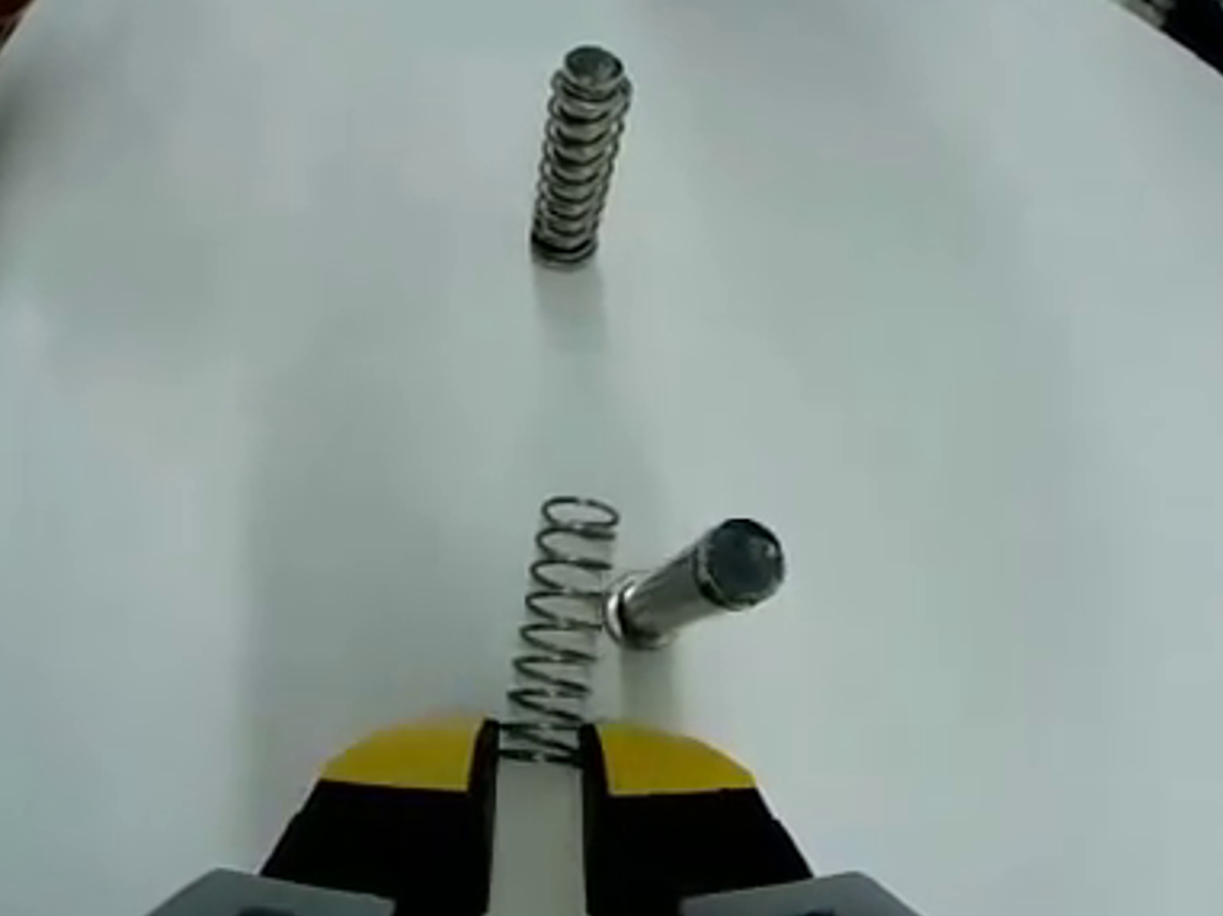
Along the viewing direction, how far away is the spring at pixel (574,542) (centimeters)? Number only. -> 13.8
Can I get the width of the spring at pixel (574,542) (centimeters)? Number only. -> 1.6
